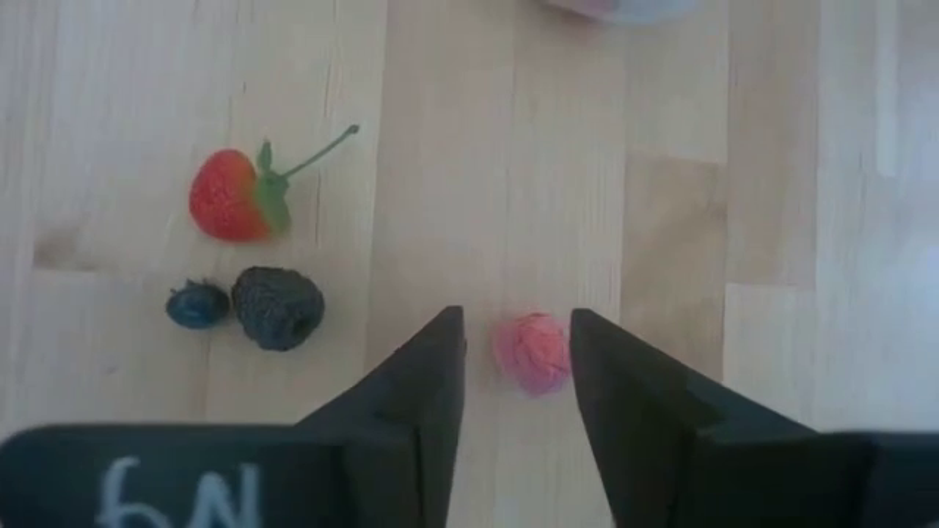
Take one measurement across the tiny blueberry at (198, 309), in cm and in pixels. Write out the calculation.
True size ≈ 1.4 cm
Edges: (198, 282), (198, 329)
Size in pixels = 329 − 282 = 47 px
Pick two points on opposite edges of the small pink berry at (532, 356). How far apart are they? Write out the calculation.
True size ≈ 2.7 cm
Edges: (523, 316), (541, 395)
Size in pixels = √((541 − 523)² + (395 − 316)²) = 81 px
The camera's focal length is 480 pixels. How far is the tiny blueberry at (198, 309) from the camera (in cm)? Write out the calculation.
Depth = focal length × true size / size in pixels = 480 × 1.4 / 47 = 14.3 cm
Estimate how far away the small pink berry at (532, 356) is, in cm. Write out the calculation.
Depth = focal length × true size / size in pixels = 480 × 2.7 / 81 = 16.0 cm
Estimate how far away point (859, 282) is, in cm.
21.3
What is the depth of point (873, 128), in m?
0.227
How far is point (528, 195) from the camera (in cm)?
17.6
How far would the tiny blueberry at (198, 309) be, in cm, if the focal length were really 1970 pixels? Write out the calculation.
Depth = focal length × true size / size in pixels = 1970 × 1.4 / 47 = 58.7 cm
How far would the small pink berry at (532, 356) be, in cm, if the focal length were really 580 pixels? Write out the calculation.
Depth = focal length × true size / size in pixels = 580 × 2.7 / 81 = 19.3 cm
